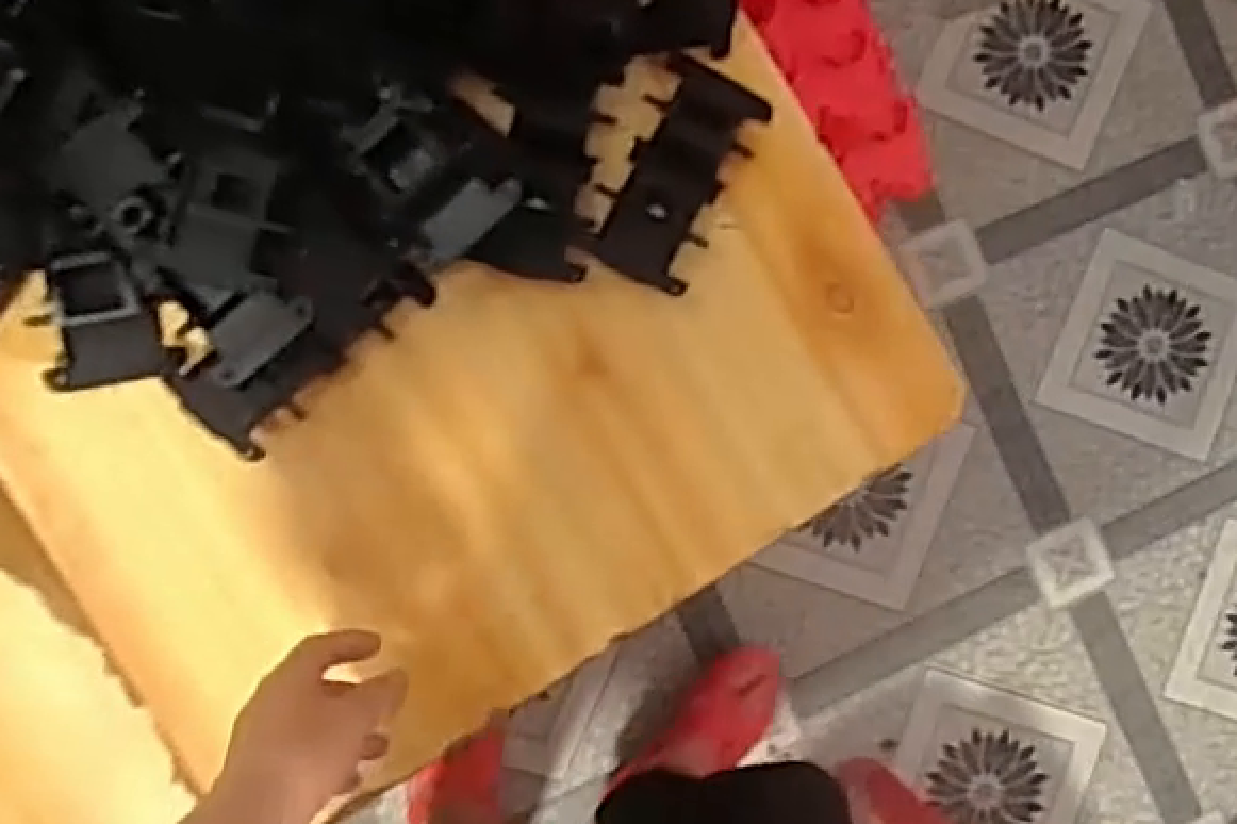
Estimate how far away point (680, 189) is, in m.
0.74
